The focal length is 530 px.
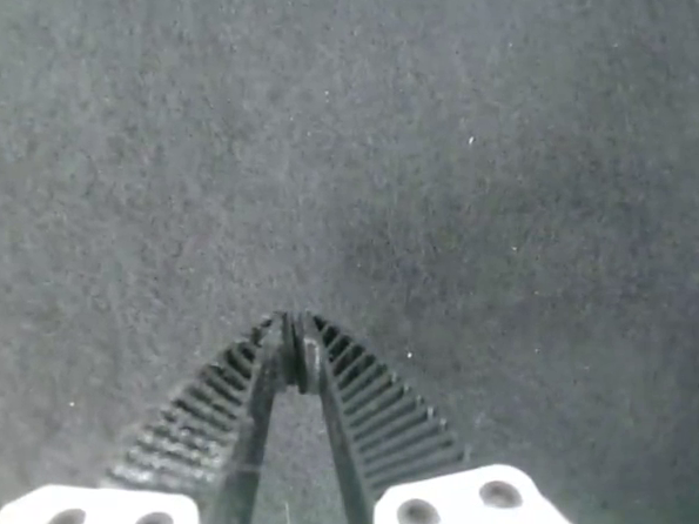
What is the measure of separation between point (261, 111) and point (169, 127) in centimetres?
2.6

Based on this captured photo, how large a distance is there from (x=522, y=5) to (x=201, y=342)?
12.8 centimetres

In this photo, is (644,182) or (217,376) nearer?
(217,376)

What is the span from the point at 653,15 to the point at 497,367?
0.341ft

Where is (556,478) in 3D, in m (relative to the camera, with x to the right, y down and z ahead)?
(0.057, 0.060, 0.151)

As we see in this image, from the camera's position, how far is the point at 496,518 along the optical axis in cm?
7.4

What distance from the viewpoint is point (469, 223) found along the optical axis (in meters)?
0.148

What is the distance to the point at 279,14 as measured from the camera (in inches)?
5.77

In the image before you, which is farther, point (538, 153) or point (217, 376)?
point (538, 153)

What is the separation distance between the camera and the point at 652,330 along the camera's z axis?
14.8 centimetres

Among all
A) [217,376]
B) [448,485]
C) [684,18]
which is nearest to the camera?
[448,485]

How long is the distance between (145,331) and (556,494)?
0.405 ft

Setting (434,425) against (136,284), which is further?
(136,284)

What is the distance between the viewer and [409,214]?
148 mm

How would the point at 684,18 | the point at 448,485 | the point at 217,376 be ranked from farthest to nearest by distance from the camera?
the point at 684,18
the point at 217,376
the point at 448,485

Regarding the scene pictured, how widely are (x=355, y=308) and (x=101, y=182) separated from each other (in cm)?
8.0

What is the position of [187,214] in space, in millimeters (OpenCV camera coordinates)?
(-46, -13, 149)

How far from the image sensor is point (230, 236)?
149 millimetres

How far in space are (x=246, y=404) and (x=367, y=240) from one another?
0.219ft

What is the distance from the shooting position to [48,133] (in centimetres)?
14.9

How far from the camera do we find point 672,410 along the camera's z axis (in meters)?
0.149

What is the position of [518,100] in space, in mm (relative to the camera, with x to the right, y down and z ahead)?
(46, -44, 146)

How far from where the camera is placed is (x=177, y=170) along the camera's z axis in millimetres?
149
